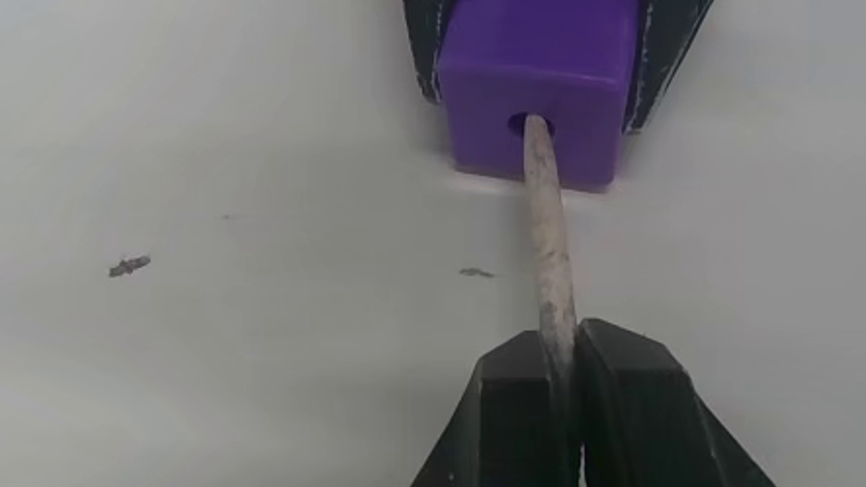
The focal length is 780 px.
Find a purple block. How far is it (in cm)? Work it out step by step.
Pixel: (540, 40)
Edge pixels: (444, 40), (631, 67)
Span in pixels = sqrt((631 - 444)^2 + (67 - 40)^2) = 189 px
Real span ≈ 2.7 cm
Distance = focal length * real span / span in pixels = 780 * 2.7 / 189 = 11.1 cm
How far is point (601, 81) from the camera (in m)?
0.11
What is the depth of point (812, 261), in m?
0.13
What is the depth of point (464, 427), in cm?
7.4
